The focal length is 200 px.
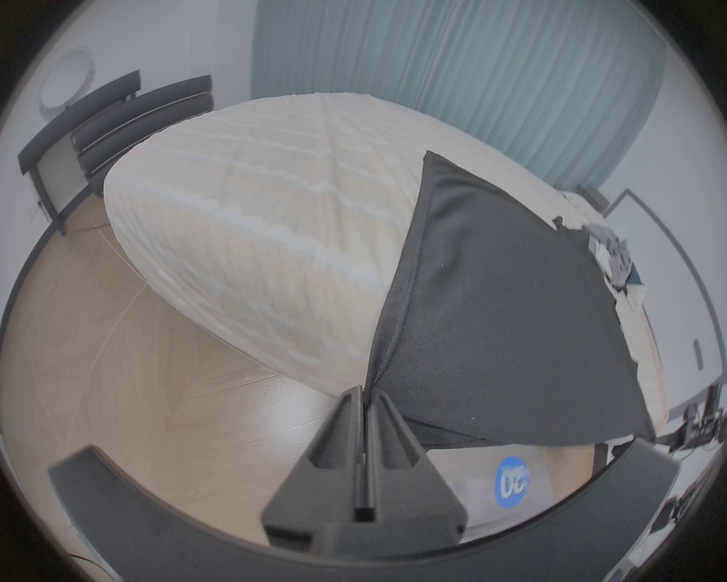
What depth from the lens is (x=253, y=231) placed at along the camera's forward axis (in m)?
0.15

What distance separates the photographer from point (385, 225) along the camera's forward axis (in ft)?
0.60

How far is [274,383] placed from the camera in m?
0.45

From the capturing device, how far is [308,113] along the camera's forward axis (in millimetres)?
366

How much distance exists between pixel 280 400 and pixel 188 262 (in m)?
0.40

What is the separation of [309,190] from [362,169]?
0.09 m

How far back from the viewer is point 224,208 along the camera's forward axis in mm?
153

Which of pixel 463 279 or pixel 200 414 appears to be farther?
pixel 200 414

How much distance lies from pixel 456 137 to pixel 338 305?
2.990ft

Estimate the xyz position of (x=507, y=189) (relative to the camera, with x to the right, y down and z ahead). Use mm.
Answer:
(368, -259, 391)

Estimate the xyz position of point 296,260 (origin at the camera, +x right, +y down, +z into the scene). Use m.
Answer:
(-0.052, -0.025, 0.148)

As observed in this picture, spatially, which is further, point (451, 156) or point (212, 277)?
point (451, 156)

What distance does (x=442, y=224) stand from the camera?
19.9 centimetres

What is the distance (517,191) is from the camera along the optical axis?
0.42 meters

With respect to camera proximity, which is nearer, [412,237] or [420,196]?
[412,237]

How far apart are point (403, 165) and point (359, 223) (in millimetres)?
180

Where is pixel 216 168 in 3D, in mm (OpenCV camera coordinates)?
(-178, -150, 179)

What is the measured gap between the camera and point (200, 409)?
359 mm

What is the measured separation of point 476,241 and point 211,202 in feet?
0.93

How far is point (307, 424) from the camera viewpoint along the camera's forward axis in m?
0.42

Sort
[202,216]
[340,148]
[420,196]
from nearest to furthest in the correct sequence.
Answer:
[202,216], [420,196], [340,148]

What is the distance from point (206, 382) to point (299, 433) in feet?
0.90

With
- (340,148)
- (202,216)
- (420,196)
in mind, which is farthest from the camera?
(340,148)
